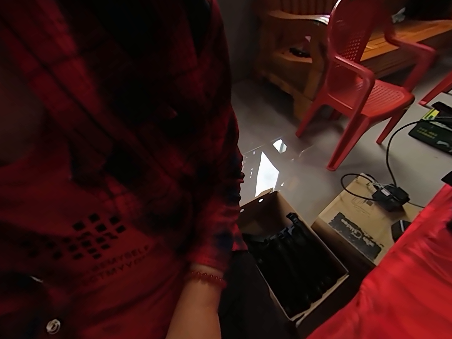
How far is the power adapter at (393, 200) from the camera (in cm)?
70.2
